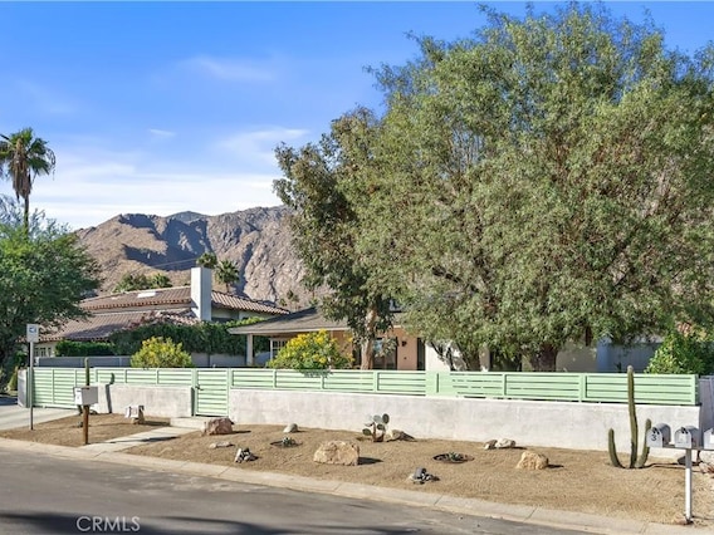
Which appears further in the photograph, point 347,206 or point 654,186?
point 347,206

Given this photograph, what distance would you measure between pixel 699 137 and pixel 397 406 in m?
9.82

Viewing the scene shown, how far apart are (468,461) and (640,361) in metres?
12.5

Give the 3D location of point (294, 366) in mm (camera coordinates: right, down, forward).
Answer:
(-1720, 2728, 21552)

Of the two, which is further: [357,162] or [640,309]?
[357,162]

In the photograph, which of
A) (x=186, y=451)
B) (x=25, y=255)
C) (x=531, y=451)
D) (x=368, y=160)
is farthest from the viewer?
(x=25, y=255)

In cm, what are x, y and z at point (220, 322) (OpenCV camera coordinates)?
(-878, 352, 5016)

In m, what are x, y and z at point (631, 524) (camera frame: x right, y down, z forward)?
(4.11, 3.84, 11.69)

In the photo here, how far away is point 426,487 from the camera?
14102mm

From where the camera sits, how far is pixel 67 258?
34.2 m

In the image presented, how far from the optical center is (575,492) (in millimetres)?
13227

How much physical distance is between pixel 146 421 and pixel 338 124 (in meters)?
11.8

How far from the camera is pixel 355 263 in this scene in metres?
25.6

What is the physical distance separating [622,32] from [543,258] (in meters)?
6.52

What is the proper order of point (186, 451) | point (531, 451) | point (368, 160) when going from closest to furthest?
point (531, 451) → point (186, 451) → point (368, 160)

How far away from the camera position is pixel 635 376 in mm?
16570

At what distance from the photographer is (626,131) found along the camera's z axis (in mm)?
18228

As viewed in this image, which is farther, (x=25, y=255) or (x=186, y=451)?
(x=25, y=255)

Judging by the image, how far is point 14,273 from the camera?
103 ft

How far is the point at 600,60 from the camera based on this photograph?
1945 centimetres

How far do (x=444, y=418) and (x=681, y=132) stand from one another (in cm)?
855

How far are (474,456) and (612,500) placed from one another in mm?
3890

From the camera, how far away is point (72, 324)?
154 feet
